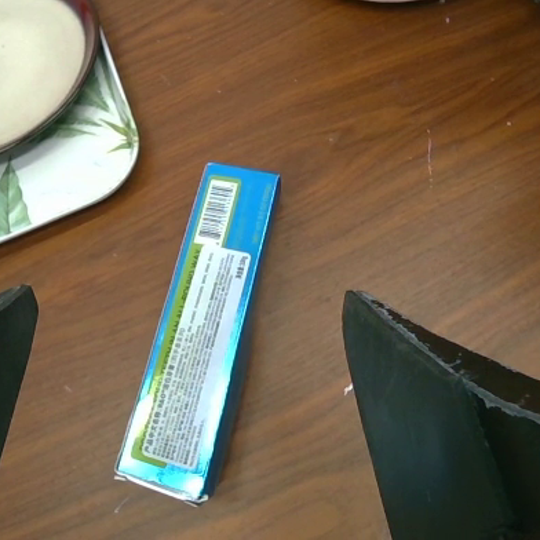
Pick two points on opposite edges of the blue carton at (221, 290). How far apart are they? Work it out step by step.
Physical size: about 18.6 cm
Opposite edges: (161, 491), (257, 171)
Apparent size = sqrt((257 - 161)^2 + (491 - 171)^2) = 334 px
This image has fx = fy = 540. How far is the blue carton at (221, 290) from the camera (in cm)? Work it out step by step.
Depth = focal length * physical size / apparent size = 540 * 18.6 / 334 = 30.1 cm
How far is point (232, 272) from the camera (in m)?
0.310
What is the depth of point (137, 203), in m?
0.385
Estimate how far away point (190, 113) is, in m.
0.409
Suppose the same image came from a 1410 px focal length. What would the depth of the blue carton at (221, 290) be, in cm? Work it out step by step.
Depth = focal length * physical size / apparent size = 1410 * 18.6 / 334 = 78.5 cm
